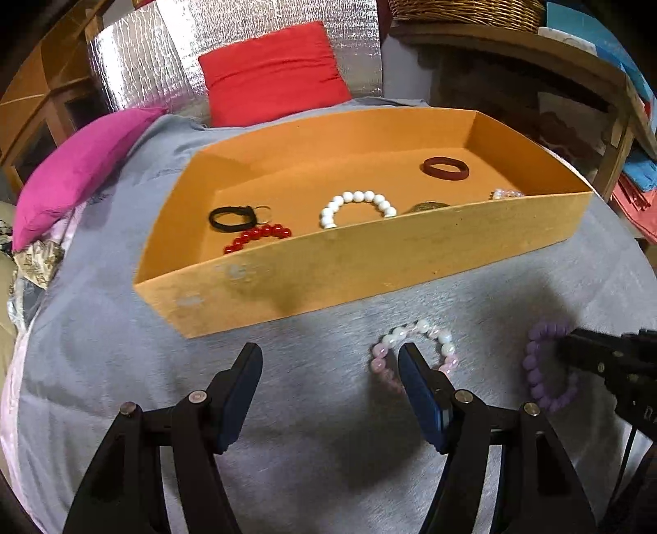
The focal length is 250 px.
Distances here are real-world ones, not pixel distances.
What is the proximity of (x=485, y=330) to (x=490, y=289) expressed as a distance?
34 millimetres

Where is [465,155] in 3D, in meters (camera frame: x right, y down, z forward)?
(0.182, -0.169, 0.269)

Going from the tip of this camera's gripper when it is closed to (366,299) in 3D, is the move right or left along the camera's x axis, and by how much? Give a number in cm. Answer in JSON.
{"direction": "right", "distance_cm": 2.4}

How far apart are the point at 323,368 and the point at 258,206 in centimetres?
17.4

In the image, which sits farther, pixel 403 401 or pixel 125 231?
pixel 125 231

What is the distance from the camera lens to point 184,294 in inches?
4.72

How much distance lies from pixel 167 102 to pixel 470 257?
0.990 metres

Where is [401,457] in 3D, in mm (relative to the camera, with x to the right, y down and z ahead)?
(36, 87, 100)

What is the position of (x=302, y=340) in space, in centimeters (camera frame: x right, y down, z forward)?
(-1.5, 3.5, 14.8)

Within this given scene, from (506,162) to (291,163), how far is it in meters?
0.268

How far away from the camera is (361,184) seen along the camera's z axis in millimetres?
236

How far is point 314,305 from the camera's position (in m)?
0.153

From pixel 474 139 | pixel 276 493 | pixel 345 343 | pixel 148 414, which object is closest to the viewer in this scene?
pixel 148 414

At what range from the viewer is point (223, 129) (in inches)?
18.43

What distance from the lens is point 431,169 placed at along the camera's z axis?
0.230 meters

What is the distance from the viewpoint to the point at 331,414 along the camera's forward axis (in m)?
0.119

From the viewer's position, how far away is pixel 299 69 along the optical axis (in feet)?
1.713

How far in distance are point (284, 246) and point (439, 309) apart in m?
0.101

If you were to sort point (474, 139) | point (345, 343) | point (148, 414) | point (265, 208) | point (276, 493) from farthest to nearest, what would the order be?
point (474, 139) → point (265, 208) → point (345, 343) → point (276, 493) → point (148, 414)

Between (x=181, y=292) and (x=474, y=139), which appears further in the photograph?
(x=474, y=139)

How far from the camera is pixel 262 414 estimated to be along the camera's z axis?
0.124 meters

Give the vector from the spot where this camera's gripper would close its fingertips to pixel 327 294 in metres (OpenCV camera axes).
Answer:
(-0.001, -0.028, 0.016)

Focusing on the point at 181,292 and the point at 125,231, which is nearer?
the point at 181,292

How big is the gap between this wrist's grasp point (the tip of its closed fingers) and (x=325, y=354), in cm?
1.2

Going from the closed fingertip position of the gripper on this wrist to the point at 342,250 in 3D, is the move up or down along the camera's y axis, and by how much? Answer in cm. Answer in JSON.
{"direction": "up", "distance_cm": 5.0}

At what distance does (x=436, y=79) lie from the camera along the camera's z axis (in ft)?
2.293

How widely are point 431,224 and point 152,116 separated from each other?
656 millimetres
